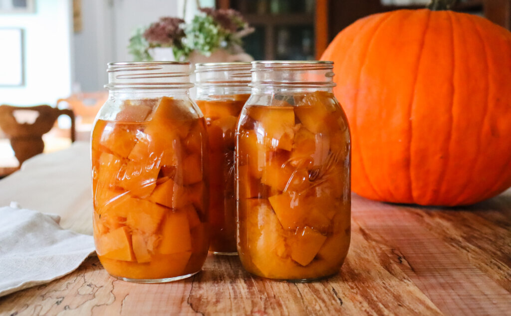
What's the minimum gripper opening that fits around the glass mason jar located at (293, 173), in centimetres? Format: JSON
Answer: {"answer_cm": 8.8}
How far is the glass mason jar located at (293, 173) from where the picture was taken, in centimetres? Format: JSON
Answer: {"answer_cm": 59.4}
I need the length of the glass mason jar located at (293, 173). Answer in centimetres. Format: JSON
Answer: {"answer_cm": 17.2}
